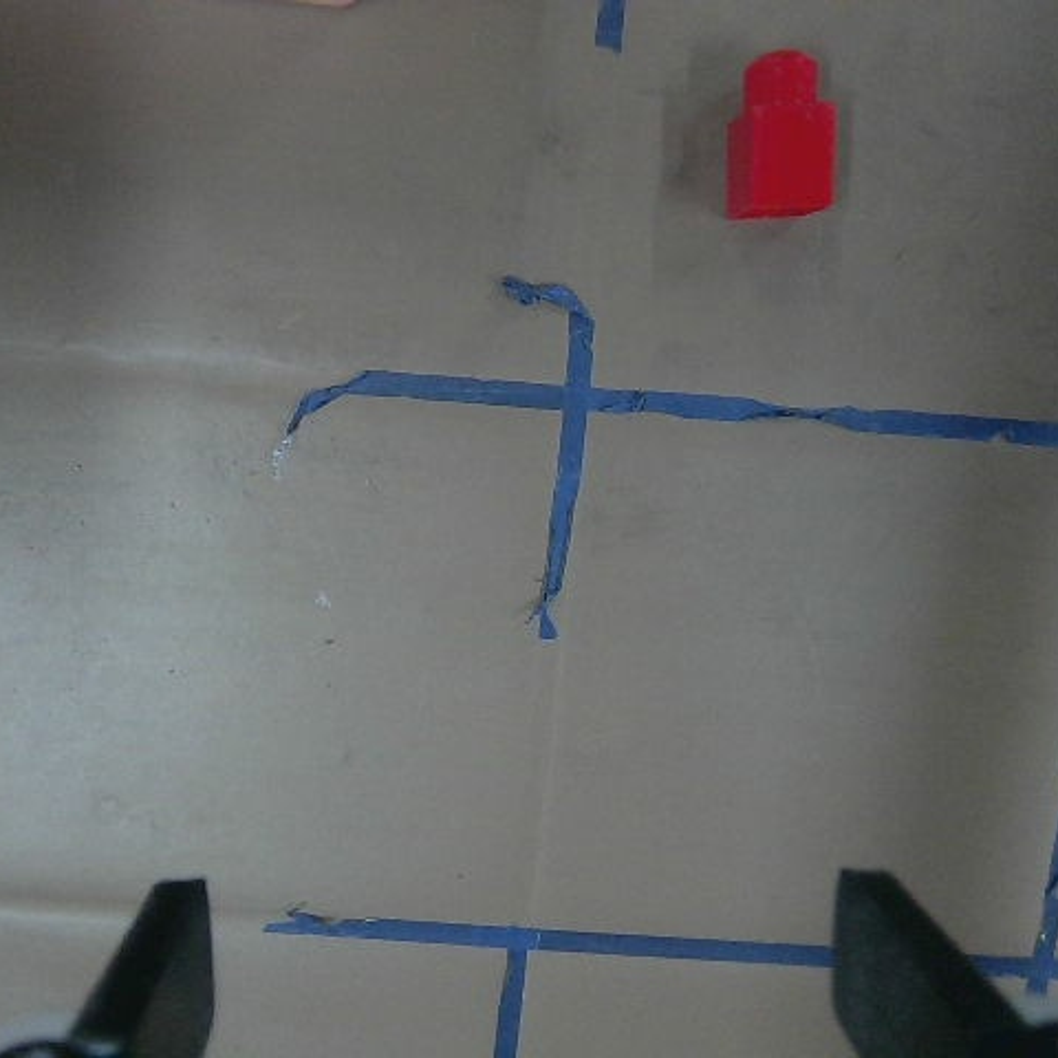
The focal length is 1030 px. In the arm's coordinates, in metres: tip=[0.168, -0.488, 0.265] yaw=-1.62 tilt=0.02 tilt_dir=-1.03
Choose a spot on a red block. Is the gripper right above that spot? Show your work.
Red block: at (785, 131)
Spot straight below the gripper: (460, 600)
Error right in the picture ≈ 0.121 m
Error up in the picture ≈ 0.179 m
Picture right, in the arm's axes = (cos(yaw), sin(yaw)) = (cos(-1.62), sin(-1.62)) = (-0.049, -0.999)
Picture up, in the arm's axes = (-sin(yaw), cos(yaw)) = (0.999, -0.049)
Move = error right · picture right + error up · picture up = 0.121 · (-0.049, -0.999) + 0.179 · (0.999, -0.049) = (0.173, -0.130) m
Target = tip + move = (0.168, -0.488) + (0.173, -0.130) = (0.341, -0.618) m
Distance to move = √(0.173² + (-0.130)²) = 0.216 m
Lined up (within 0.02 m)? 0.216 ≥ 0.02, so no
